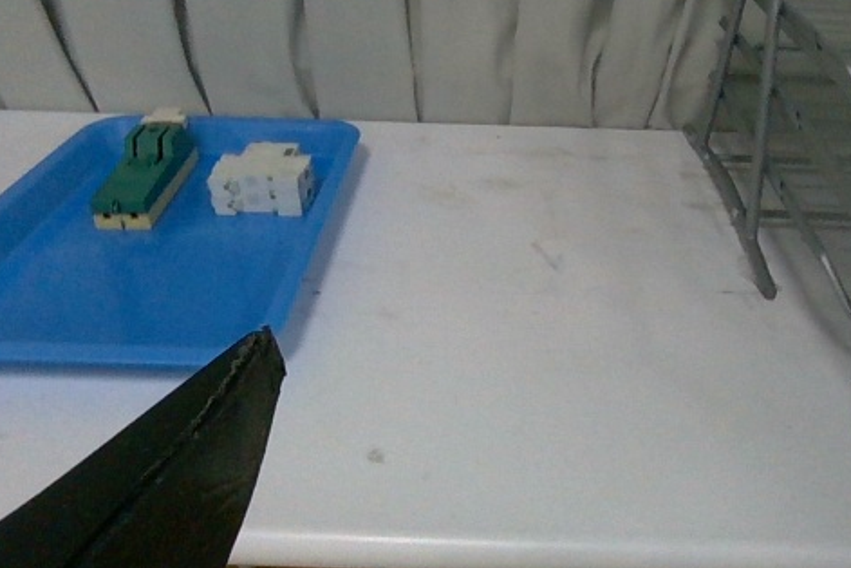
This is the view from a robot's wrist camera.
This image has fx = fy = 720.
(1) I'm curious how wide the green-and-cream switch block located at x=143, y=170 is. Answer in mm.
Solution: 53 millimeters
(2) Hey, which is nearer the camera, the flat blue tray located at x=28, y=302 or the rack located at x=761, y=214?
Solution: The flat blue tray is in front.
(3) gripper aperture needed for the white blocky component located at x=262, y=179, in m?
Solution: 0.08 meters, roughly.
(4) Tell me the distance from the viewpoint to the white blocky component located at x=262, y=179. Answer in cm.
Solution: It's about 59 centimeters away.
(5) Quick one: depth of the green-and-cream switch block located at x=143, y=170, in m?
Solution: Depth: 0.61 meters.
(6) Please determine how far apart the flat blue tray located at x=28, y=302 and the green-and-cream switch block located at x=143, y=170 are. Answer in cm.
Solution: ~15 centimeters
